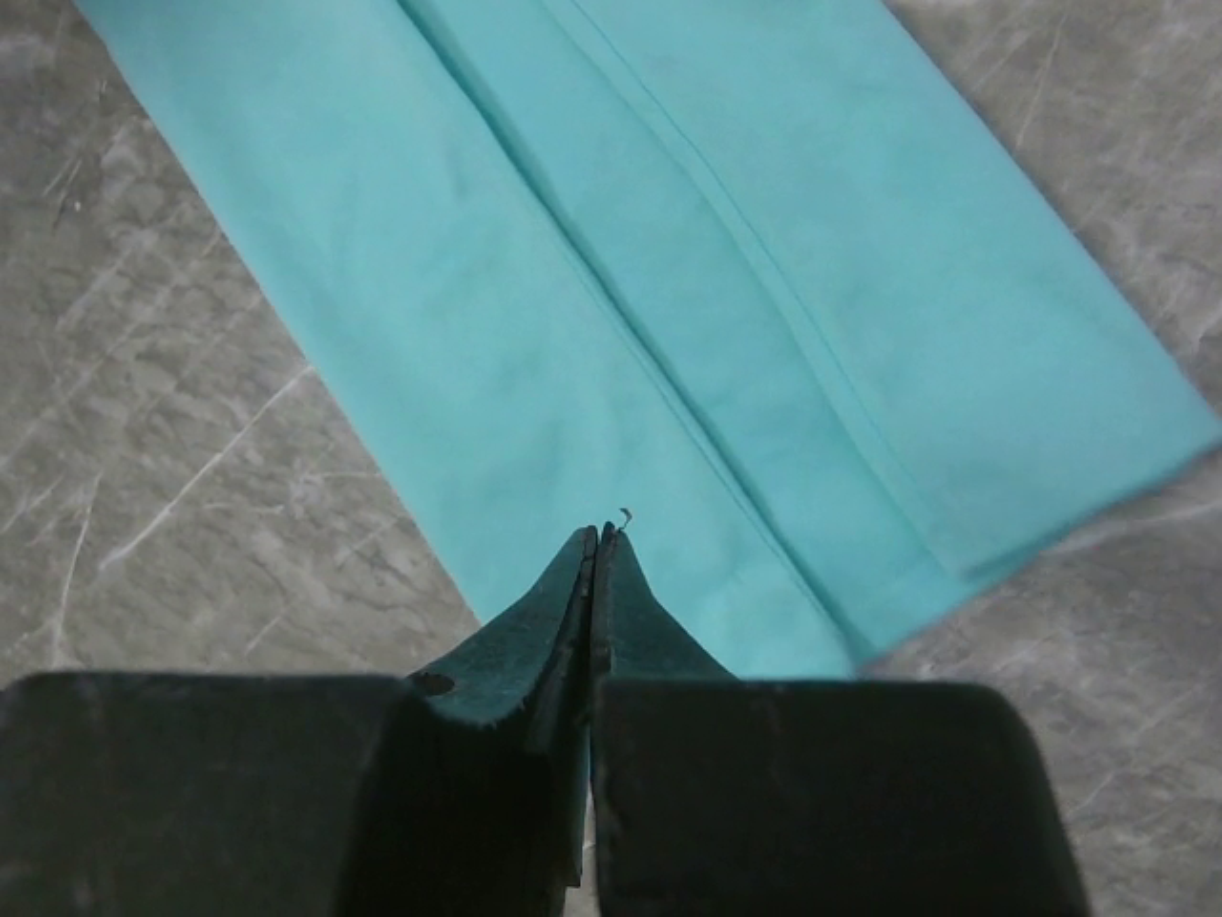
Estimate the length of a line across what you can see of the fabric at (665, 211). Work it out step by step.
Physical size ~ 24.6 cm
Endpoints: (352, 418), (917, 46)
Apparent size = sqrt((917 - 352)**2 + (418 - 46)**2) = 676 px
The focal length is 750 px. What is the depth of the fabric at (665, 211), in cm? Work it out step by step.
Depth = focal length * physical size / apparent size = 750 * 24.6 / 676 = 27.3 cm
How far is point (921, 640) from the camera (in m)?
0.256
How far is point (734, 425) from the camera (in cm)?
26.6
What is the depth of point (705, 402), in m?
0.269
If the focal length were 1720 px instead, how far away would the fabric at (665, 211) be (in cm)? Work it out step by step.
Depth = focal length * physical size / apparent size = 1720 * 24.6 / 676 = 62.6 cm
